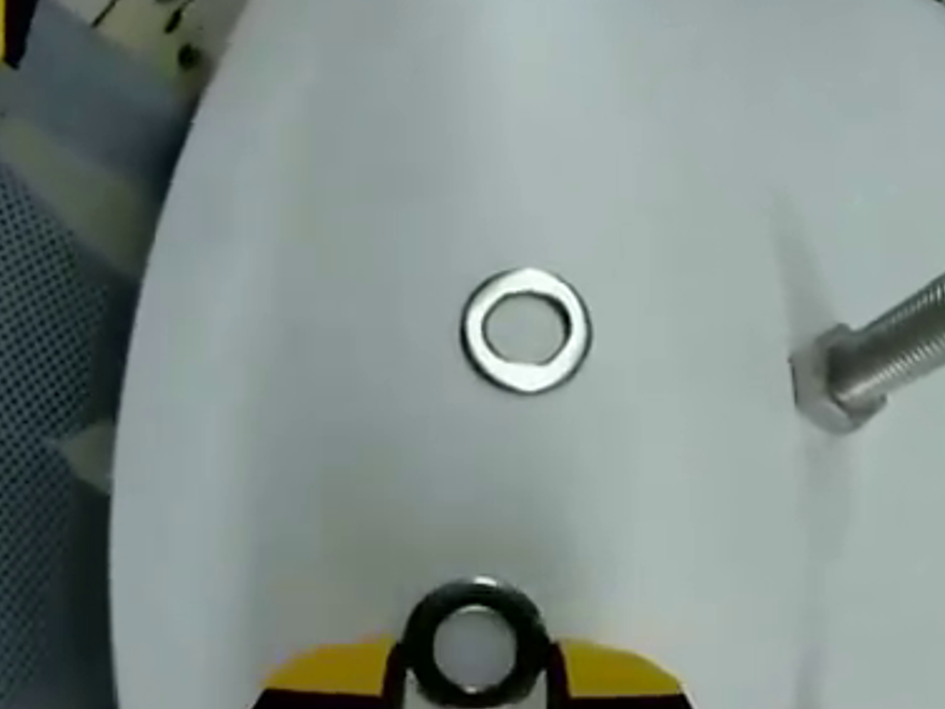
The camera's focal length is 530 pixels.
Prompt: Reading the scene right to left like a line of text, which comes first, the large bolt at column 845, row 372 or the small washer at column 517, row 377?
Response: The large bolt

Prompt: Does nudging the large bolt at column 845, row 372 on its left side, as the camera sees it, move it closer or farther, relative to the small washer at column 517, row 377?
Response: Farther

